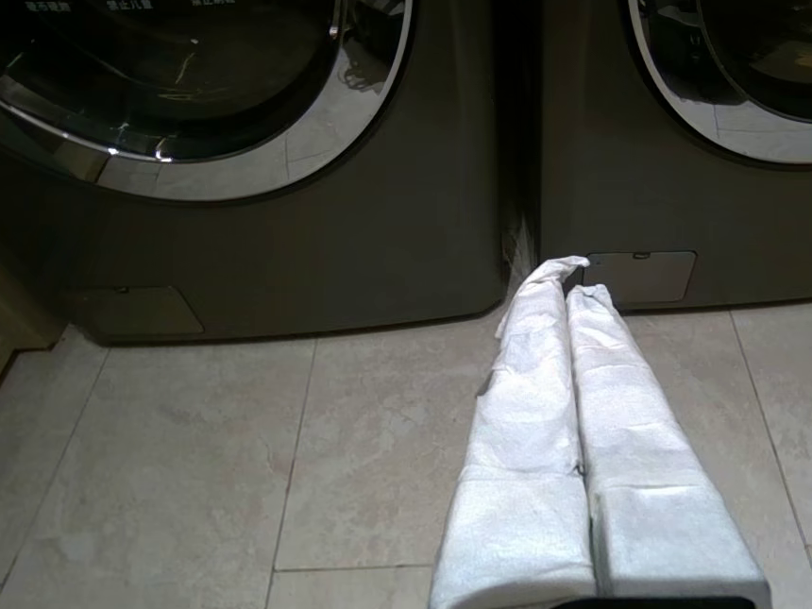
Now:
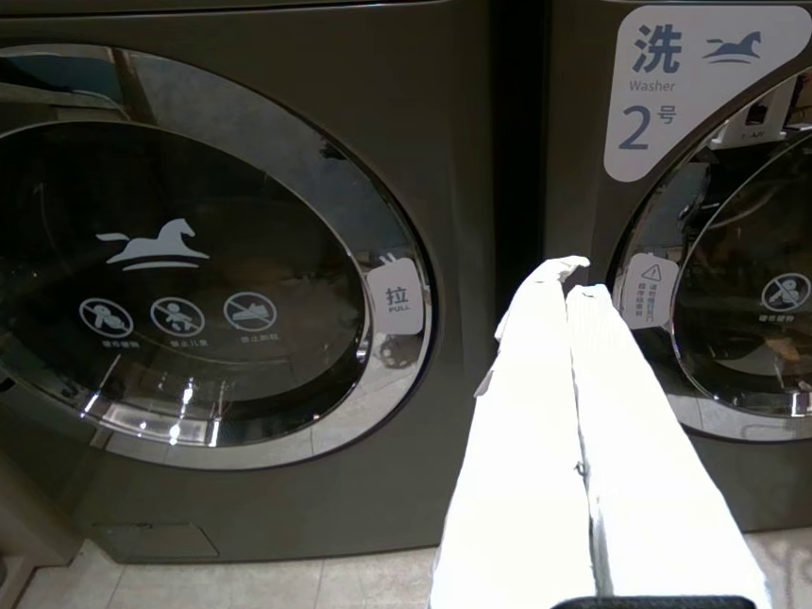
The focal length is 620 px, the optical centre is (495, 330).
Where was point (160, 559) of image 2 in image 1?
[145, 338]
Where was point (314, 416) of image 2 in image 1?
[288, 124]
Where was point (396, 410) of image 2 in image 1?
[374, 124]
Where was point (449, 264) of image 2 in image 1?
out of view
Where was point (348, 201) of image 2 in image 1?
out of view
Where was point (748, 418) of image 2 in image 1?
[784, 126]
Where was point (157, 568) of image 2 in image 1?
[143, 350]
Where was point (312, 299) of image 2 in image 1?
out of view
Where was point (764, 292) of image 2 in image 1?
out of view
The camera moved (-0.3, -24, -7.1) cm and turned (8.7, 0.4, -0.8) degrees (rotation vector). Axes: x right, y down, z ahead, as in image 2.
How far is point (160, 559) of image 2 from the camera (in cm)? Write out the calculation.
Match in image 1: (145, 338)
Lens distortion: small
Corrected for the turn = (145, 338) rotated by (-8.7, -0.4, 0.8) degrees = (134, 428)
Shift in y = 428 - 559 = -131 px
Pixels from centre = 428 - 330 = 98 px
Depth = (focal length * move down - pixels from centre * move ahead) / shift = (620 * (-24) - 98 * (-7.1)) / (-131) = (-14880 - (-695.8)) / (-131) = -14184.2 / (-131) = 108.3 cm
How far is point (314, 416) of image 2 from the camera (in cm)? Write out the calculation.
Match in image 1: (288, 124)
Lens distortion: small
Corrected for the turn = (288, 124) rotated by (-8.7, -0.4, 0.8) degrees = (293, 221)
Shift in y = 221 - 416 = -195 px
Pixels from centre = 221 - 330 = -109 px
Depth = (focal length * move down - pixels from centre * move ahead) / shift = (620 * (-24) - (-109) * (-7.1)) / (-195) = (-14880 - 773.9) / (-195) = -15653.9 / (-195) = 80.3 cm
